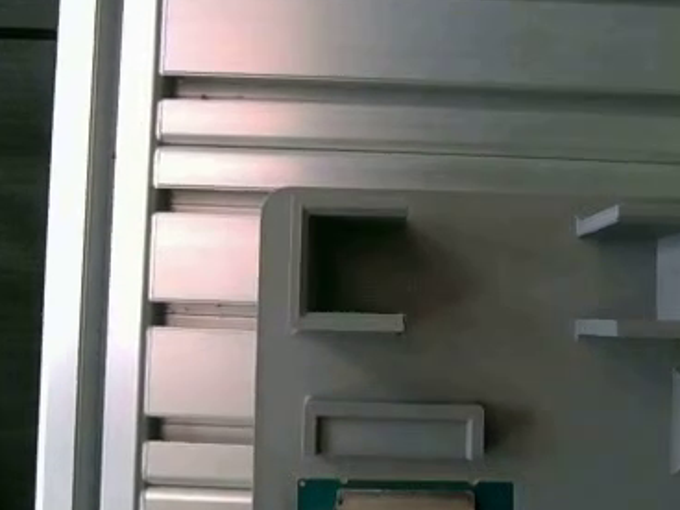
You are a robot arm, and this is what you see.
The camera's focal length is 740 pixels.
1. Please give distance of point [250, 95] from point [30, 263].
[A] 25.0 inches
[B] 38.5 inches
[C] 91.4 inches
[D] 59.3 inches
[B]
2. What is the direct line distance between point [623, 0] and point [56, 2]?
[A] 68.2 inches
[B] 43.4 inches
[B]
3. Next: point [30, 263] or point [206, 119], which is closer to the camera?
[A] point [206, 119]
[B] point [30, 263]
[A]
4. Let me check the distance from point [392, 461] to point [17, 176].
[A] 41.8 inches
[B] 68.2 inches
[A]
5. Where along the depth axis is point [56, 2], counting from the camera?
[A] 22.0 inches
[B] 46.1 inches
[B]
